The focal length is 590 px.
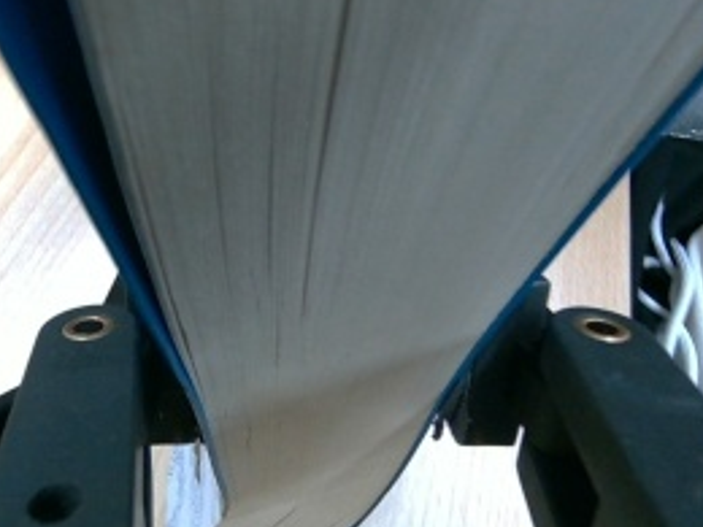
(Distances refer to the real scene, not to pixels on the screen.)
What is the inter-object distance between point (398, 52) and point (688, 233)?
0.318 meters

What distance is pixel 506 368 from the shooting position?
0.085 m

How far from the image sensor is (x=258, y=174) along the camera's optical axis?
0.163ft

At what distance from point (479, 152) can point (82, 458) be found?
0.045m

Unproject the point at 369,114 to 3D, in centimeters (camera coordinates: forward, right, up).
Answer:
(4.7, 0.1, 1.2)

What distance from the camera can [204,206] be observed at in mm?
51

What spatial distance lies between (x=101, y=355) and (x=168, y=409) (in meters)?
0.019

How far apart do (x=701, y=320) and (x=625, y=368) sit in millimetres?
238

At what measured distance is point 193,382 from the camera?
0.073 meters

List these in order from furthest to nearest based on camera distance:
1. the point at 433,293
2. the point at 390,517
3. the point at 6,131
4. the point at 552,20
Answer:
1. the point at 6,131
2. the point at 390,517
3. the point at 433,293
4. the point at 552,20

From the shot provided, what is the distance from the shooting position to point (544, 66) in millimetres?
47

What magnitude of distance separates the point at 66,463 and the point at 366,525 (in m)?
0.114

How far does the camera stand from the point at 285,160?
49 millimetres

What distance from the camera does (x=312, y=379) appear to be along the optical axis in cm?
7.6

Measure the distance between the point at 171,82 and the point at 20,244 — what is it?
6.65 inches

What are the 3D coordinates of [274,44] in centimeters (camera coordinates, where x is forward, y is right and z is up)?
(4.1, -0.5, 1.6)

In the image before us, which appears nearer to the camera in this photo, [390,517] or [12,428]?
[12,428]

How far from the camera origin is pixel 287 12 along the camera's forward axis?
0.039 meters

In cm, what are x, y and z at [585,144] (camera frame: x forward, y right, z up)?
(5.4, 2.0, 1.0)

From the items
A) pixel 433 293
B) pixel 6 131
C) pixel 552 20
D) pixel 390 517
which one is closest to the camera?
pixel 552 20

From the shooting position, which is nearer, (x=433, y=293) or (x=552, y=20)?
(x=552, y=20)

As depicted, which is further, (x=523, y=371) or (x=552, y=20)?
(x=523, y=371)

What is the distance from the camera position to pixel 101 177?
4.7cm
